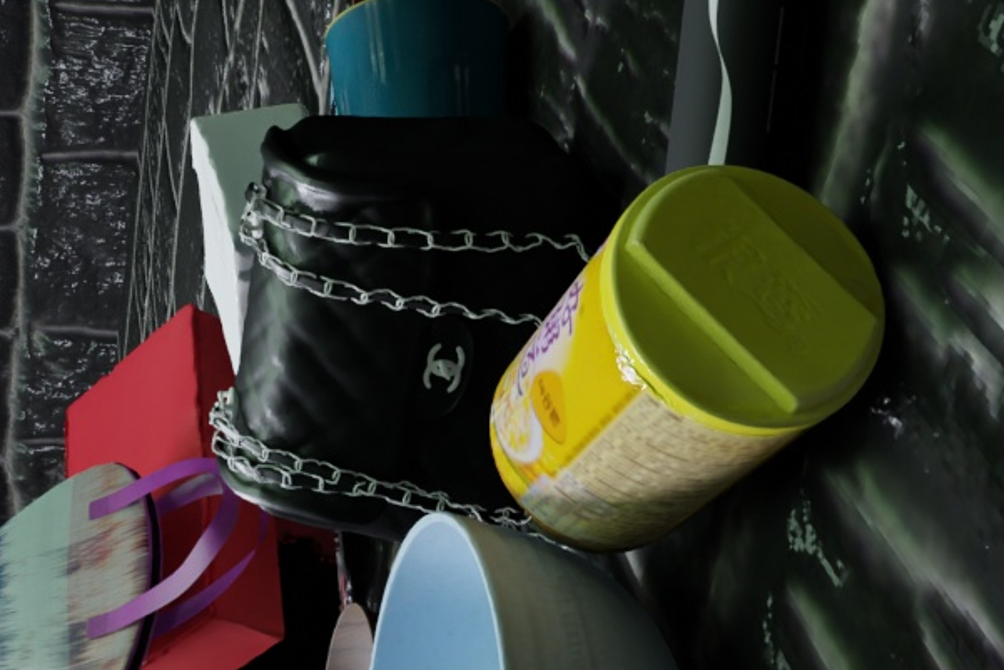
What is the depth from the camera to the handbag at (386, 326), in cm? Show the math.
Edges: (399, 118), (399, 539)
Actual span across the view ≈ 14.9 cm
Span in the image = 539 - 118 = 421 px
Focal length ≈ 1530 px
Distance from the camera = focal length * actual span / span in the image = 1530 * 14.9 / 421 = 54.1 cm
